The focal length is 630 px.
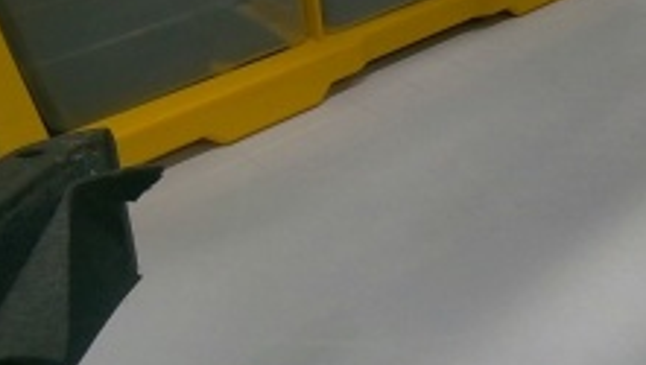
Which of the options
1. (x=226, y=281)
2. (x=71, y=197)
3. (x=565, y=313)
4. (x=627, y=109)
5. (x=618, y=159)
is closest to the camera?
(x=71, y=197)

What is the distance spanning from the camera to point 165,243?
22.9 cm

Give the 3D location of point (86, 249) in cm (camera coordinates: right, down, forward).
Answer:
(-2.9, 0.8, 8.4)

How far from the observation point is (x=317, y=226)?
0.748 feet

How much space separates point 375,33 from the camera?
0.300 metres

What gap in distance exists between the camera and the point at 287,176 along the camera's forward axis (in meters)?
0.254

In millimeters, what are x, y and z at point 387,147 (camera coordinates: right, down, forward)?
(27, -15, 263)

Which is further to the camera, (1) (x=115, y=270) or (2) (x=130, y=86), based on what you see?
(2) (x=130, y=86)

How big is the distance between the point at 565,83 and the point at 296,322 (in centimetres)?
18.2

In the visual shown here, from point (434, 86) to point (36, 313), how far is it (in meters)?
0.251

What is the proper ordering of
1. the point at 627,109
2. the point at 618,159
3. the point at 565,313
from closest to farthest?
1. the point at 565,313
2. the point at 618,159
3. the point at 627,109

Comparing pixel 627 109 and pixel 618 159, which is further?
pixel 627 109

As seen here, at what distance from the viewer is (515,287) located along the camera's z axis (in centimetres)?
19.4

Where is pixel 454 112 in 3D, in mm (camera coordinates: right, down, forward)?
(60, -32, 280)

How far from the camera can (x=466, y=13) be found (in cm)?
33.0

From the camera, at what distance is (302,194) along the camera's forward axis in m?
0.243

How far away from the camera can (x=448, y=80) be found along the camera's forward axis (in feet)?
0.994

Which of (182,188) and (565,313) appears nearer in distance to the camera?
(565,313)

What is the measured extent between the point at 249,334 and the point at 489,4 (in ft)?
0.760

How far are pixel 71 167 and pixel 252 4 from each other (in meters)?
0.193

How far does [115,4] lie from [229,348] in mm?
127

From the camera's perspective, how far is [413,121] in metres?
0.277

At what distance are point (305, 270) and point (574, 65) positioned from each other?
184 millimetres
